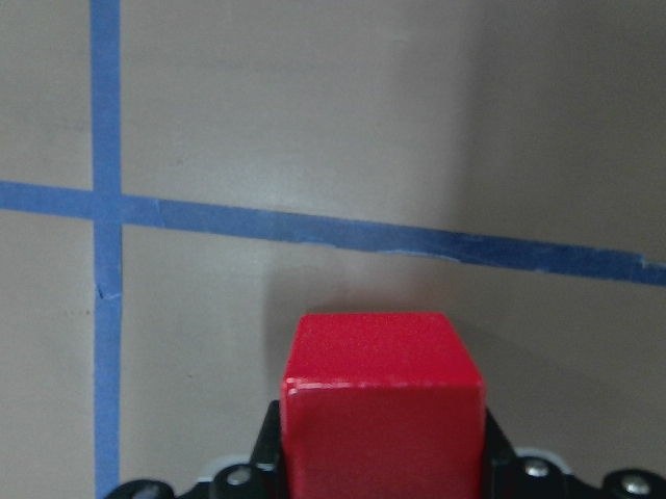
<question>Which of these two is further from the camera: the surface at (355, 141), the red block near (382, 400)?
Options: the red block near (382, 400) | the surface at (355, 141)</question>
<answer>the surface at (355, 141)</answer>
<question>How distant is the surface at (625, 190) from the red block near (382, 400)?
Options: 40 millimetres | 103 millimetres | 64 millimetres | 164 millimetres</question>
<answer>103 millimetres</answer>
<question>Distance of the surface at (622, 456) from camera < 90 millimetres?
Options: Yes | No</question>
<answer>No</answer>
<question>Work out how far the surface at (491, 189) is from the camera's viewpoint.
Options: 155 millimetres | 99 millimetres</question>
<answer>155 millimetres</answer>
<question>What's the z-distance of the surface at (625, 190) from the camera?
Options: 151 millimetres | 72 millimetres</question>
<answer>151 millimetres</answer>
